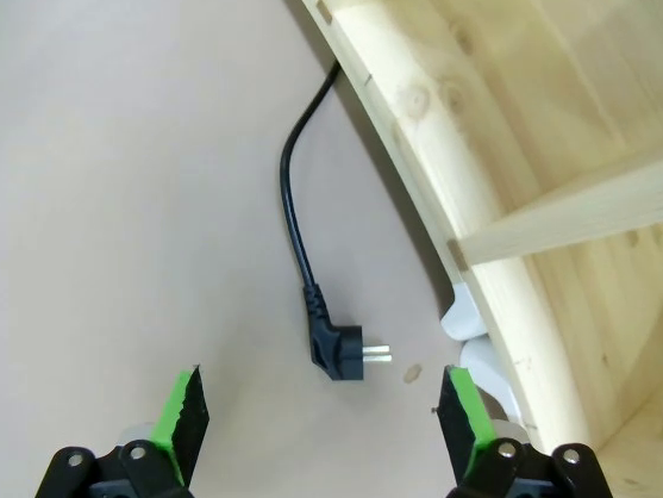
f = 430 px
Query: Let me know the depth of the wooden shelf at pixel (551, 143).
(A) 10.8 in (B) 5.2 in
Result: (A) 10.8 in
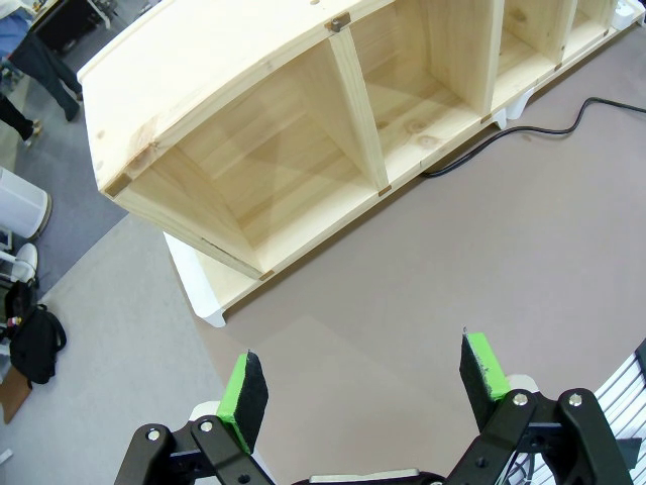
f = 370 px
Query: Let me know the depth of pixel (137, 52).
(A) 5.4 in (B) 10.4 in (C) 2.9 in (D) 19.8 in
Result: (B) 10.4 in
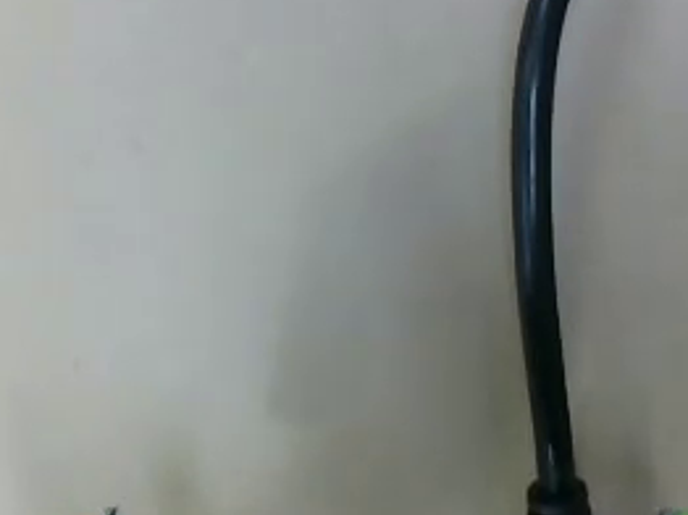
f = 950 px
Query: Let me know the depth of pixel (473, 500).
(A) 7.1 in (B) 4.6 in (C) 11.0 in
Result: (A) 7.1 in
